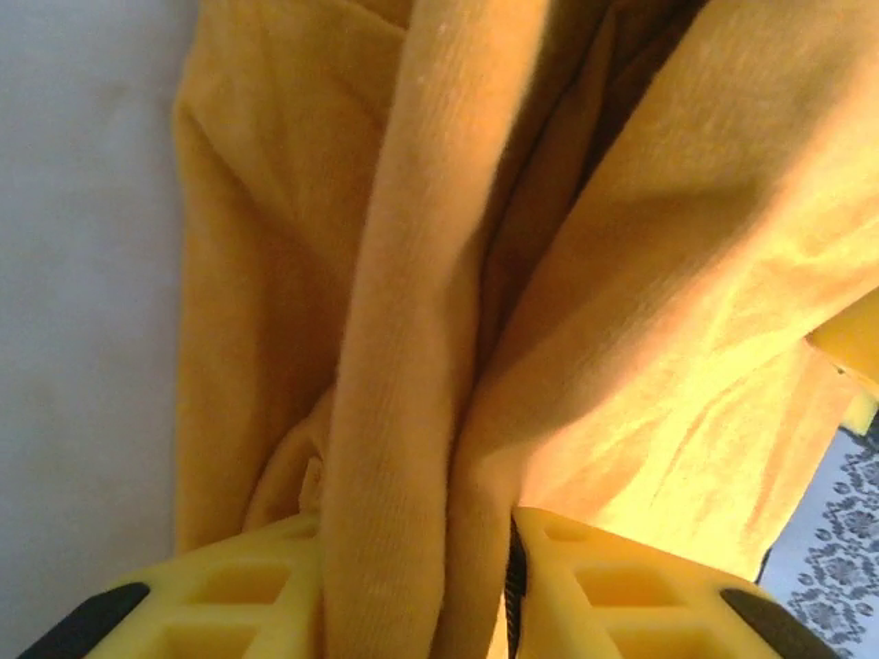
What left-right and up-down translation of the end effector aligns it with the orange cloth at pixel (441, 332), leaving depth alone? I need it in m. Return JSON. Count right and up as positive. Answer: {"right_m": 0.001, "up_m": 0.044}
